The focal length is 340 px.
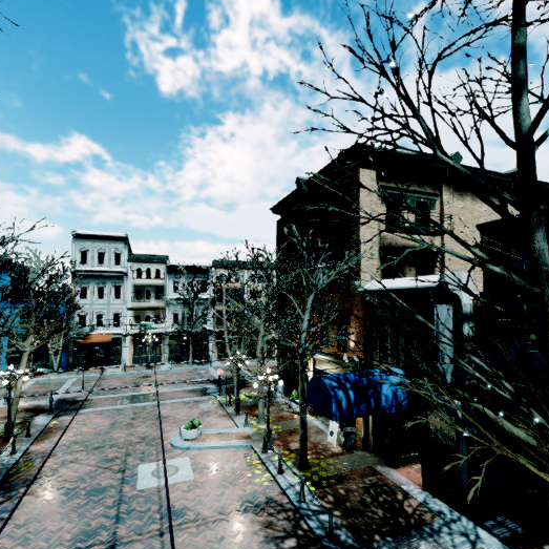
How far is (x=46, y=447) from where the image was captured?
16285 millimetres

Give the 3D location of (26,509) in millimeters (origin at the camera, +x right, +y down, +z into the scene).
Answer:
(-8318, 7957, 11373)

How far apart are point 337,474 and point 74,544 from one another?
8902 millimetres

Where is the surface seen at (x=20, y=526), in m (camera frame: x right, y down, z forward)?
(-7.89, 7.89, 10.51)

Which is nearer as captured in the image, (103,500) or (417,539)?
(417,539)

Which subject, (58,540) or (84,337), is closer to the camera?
(58,540)

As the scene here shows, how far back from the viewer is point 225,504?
1138cm

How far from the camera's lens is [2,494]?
12.3 m

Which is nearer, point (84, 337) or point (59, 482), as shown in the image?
point (59, 482)

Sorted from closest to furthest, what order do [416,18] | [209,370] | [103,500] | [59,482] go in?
[416,18]
[103,500]
[59,482]
[209,370]

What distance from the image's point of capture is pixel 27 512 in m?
11.2

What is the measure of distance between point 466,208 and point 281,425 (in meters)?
15.7

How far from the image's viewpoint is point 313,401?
11899 millimetres

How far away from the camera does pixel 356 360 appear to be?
1512cm

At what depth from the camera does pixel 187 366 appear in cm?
3536

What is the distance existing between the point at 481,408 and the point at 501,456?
8030 millimetres

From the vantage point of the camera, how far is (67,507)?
11.4m

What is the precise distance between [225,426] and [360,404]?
1036cm

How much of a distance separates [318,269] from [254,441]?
9.08 meters

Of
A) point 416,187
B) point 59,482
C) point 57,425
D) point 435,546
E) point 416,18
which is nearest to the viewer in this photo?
point 416,18

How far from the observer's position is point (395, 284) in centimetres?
1314

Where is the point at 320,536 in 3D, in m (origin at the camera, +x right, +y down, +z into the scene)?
(1.36, 7.63, 9.43)

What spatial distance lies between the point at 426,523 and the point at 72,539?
10647 mm
